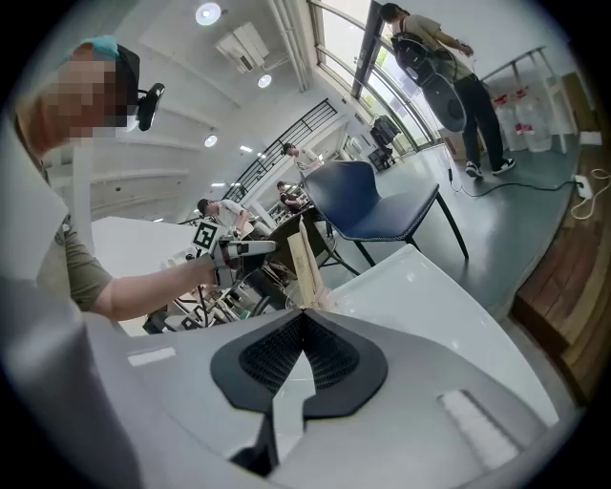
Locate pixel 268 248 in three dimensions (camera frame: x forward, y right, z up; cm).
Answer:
(31.5, -8.4, -1.9)

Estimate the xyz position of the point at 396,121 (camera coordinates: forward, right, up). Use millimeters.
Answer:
(2776, 2343, 3088)

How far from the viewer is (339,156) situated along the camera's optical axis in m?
6.980

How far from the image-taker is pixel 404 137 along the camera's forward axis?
2972 mm

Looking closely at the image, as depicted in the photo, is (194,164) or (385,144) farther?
(194,164)

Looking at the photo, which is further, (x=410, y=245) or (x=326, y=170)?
(x=326, y=170)

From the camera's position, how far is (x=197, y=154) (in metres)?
4.934

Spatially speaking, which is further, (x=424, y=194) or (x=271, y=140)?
(x=271, y=140)

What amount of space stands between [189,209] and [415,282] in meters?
9.349

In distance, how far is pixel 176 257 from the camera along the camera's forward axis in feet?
9.386

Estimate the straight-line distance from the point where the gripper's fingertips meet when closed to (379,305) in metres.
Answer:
0.198

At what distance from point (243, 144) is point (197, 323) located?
22.482 feet

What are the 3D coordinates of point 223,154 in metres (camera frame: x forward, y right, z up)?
(5.496, -3.752, 3.912)

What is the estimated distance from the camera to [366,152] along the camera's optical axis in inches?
190.01

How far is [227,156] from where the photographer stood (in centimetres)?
562.9

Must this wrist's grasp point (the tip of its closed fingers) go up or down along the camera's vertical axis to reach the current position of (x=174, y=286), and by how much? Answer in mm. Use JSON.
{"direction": "down", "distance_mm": 42}

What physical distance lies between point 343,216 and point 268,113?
22.018 feet

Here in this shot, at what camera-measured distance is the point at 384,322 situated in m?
0.202

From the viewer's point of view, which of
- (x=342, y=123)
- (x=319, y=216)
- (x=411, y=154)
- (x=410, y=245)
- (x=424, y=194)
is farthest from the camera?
(x=342, y=123)

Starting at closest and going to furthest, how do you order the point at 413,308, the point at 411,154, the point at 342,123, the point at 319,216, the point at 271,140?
the point at 413,308, the point at 319,216, the point at 411,154, the point at 342,123, the point at 271,140

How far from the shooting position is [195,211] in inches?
267.47

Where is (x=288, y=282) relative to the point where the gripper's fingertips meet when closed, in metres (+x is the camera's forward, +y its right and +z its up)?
(1.894, -0.245, -0.541)

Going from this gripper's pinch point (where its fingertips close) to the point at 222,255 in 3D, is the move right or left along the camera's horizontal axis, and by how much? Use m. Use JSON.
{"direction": "left", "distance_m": 0.174}

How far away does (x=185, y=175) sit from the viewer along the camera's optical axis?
533.8 centimetres

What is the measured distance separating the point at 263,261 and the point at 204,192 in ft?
27.554

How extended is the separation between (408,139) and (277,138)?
4.851 m

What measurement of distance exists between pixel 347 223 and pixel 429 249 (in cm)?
60.3
